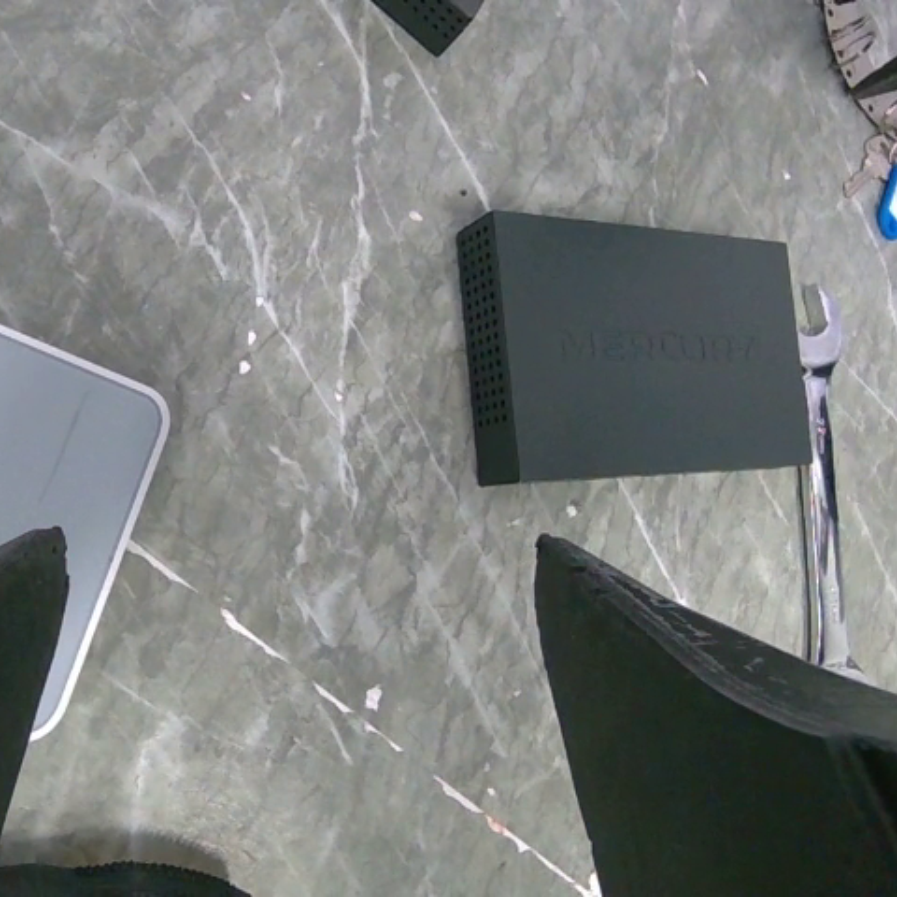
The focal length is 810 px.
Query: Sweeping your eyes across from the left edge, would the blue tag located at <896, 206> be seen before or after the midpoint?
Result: after
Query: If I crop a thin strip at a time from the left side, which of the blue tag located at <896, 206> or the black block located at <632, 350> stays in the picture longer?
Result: the blue tag
